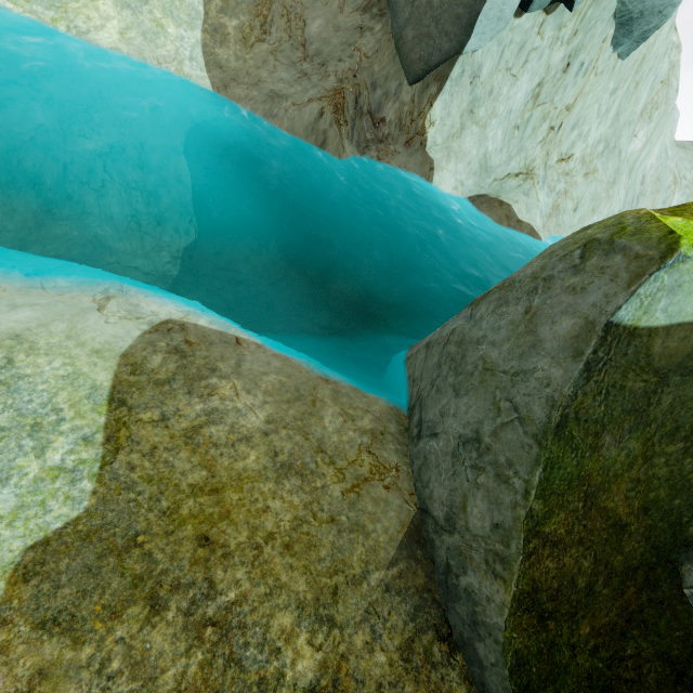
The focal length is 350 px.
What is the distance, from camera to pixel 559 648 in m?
4.30

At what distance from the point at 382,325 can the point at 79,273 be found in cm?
1129

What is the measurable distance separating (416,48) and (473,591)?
19.1 m

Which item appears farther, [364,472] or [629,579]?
[364,472]

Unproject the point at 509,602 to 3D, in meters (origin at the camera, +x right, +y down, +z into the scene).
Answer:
(2.03, 3.19, 4.31)

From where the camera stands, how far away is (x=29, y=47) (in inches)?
480

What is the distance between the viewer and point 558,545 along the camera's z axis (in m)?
4.36

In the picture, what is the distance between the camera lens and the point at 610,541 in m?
4.33

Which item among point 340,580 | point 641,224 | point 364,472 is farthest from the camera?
point 364,472

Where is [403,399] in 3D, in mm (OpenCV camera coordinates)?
(1327, 1226, 8086)

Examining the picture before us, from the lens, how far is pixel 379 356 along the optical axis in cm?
1198

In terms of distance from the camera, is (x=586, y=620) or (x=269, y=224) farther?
(x=269, y=224)

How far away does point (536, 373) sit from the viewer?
4.74m

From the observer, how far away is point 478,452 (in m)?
5.13

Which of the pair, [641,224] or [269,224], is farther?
[269,224]

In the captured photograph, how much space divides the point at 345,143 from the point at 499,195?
850 centimetres

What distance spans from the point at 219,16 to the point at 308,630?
68.7 ft

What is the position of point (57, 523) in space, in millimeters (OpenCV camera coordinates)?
(-3374, 2070, 4051)

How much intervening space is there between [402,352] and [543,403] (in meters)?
4.63

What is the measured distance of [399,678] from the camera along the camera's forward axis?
436cm

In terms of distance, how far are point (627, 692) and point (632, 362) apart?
399cm

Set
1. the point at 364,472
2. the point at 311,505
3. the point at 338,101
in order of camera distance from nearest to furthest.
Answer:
the point at 311,505
the point at 364,472
the point at 338,101

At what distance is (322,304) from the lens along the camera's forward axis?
16.4 metres
